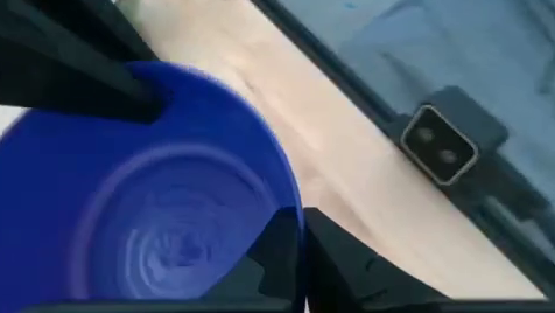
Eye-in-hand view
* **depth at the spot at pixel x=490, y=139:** 21.5 centimeters
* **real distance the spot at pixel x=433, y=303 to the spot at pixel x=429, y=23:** 57.9 centimeters
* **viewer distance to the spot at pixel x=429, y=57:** 52.2 centimeters
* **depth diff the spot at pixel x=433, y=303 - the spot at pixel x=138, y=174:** -10.7 centimeters
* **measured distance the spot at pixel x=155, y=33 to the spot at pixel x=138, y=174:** 22.6 centimeters
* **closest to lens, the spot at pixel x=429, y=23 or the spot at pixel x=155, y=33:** the spot at pixel x=155, y=33
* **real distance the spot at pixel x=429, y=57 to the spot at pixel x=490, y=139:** 34.2 centimeters
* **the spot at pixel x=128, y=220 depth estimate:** 14.5 centimeters
